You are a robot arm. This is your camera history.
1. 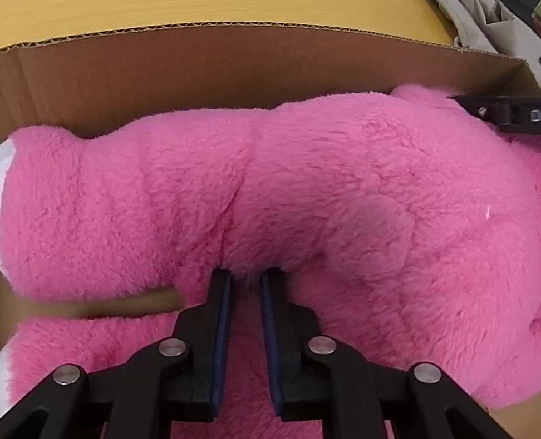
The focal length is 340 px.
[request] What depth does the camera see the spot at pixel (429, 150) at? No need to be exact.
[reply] 5 in, roughly.
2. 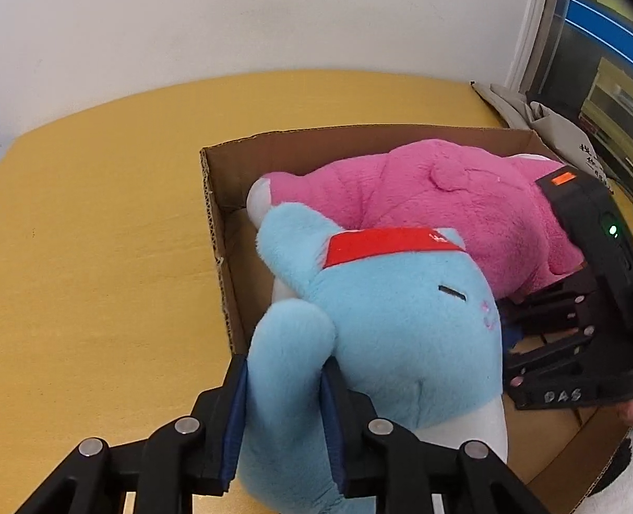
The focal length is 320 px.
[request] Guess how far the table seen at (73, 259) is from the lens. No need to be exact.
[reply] Somewhere near 12 in.
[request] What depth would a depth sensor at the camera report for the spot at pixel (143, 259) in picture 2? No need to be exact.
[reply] Depth: 12 in.
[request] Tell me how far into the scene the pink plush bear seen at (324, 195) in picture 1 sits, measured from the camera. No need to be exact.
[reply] Around 4 in.
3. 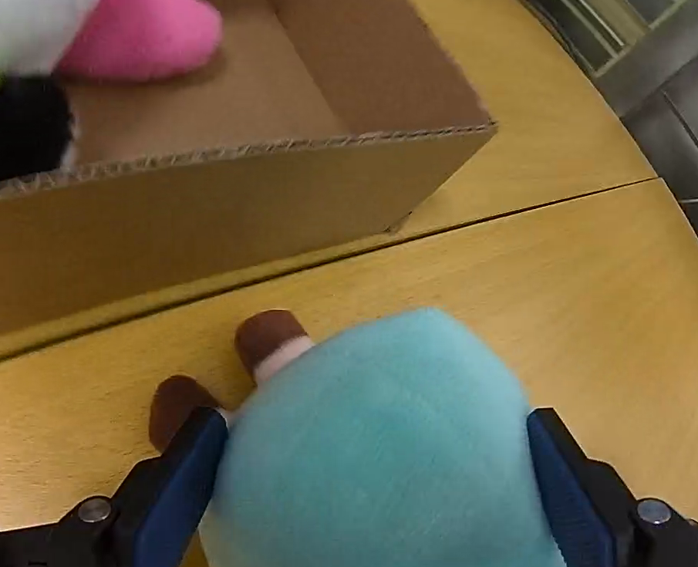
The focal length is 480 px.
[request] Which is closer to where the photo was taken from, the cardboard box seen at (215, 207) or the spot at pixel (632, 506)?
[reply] Closer: the spot at pixel (632, 506)
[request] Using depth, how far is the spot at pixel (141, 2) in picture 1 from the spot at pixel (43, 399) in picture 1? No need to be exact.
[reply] About 14 in, straight-line.
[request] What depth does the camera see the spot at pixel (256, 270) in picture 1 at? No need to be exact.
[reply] Its depth is about 5 in.
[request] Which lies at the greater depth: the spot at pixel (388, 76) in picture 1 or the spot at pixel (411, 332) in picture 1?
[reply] That's the spot at pixel (388, 76) in picture 1.
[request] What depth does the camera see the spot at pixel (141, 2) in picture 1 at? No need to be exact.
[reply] It's roughly 11 in from the lens.
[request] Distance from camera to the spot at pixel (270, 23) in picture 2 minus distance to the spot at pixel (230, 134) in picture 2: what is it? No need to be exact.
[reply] Around 4 in deeper.
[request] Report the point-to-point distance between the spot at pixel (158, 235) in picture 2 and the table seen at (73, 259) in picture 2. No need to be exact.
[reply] 4 in or so.
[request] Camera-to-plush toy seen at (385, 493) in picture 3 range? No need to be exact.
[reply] Estimated at 4 in.
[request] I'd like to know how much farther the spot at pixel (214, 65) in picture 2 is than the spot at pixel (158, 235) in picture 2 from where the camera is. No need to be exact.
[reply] 10 in more distance.
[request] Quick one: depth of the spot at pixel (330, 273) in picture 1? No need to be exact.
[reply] Estimated at 5 in.
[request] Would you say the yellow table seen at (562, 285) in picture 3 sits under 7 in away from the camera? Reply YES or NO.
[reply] NO
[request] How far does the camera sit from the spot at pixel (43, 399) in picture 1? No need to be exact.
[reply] I'd estimate 2 in.
